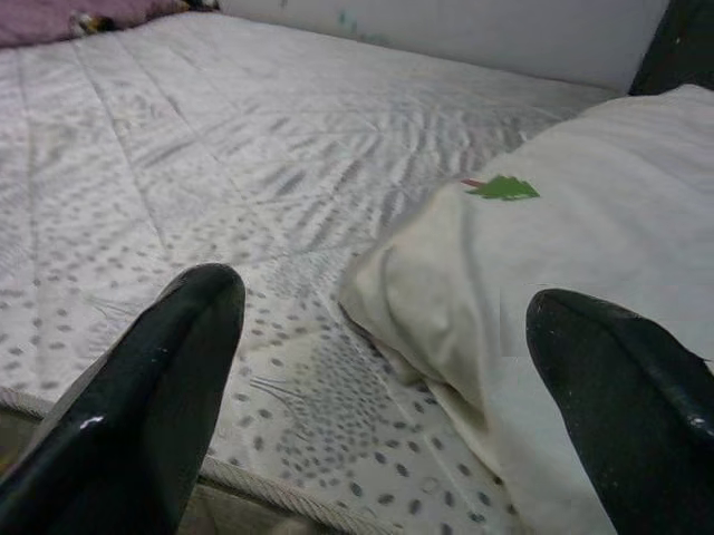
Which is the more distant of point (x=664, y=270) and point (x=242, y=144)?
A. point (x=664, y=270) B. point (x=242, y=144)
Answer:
B
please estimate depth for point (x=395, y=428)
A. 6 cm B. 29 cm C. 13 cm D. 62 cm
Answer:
B
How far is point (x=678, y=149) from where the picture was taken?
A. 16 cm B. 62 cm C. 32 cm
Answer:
C
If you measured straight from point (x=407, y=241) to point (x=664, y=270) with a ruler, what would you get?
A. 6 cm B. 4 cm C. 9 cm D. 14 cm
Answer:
D
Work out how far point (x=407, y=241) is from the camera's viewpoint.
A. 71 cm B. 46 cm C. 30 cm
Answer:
C
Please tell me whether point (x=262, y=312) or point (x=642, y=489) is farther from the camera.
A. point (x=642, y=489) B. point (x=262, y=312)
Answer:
B
